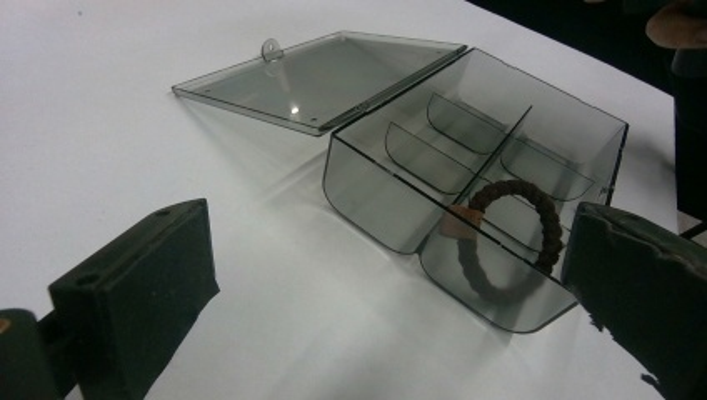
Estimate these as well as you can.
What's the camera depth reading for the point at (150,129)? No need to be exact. Roughly 21 cm
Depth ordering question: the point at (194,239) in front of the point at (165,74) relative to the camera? Yes
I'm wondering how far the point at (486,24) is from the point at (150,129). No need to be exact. Roughly 43 cm
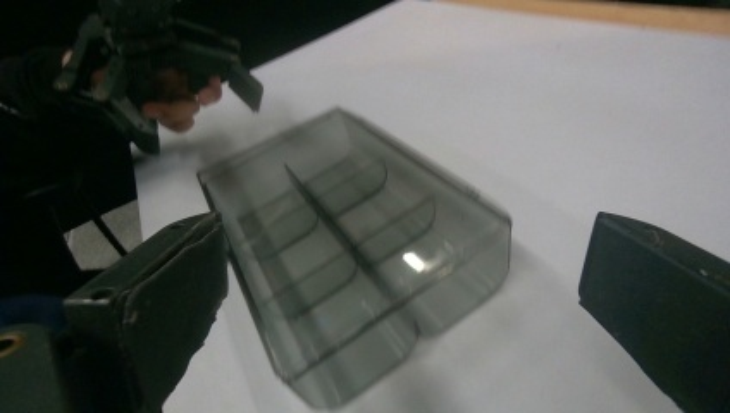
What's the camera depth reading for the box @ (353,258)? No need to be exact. Roughly 24 cm
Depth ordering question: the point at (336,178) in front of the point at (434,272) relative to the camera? No
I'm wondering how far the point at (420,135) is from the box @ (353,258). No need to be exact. Roughly 14 cm
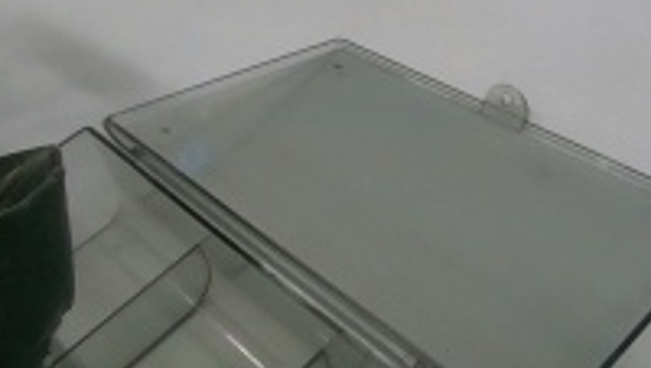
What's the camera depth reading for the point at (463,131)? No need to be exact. Roughly 28 cm
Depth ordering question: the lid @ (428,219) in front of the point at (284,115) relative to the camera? Yes
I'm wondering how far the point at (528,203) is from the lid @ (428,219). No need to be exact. Roughly 4 cm
